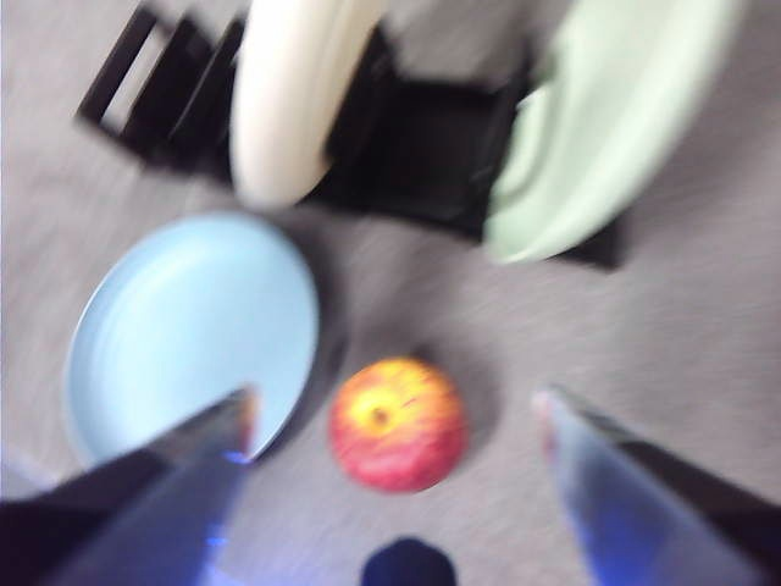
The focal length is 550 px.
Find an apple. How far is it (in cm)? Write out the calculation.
Position in the image: (397, 423)
Edge pixels: (328, 424), (465, 424)
Span in the image = 465 - 328 = 137 px
True span: about 7.2 cm
Distance from the camera = focal length * true span / span in the image = 550 * 7.2 / 137 = 28.9 cm
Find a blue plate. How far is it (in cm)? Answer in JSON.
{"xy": [189, 322], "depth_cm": 41.0}
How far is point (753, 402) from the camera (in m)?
0.28
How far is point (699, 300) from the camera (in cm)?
31.0
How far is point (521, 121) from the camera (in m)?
0.36
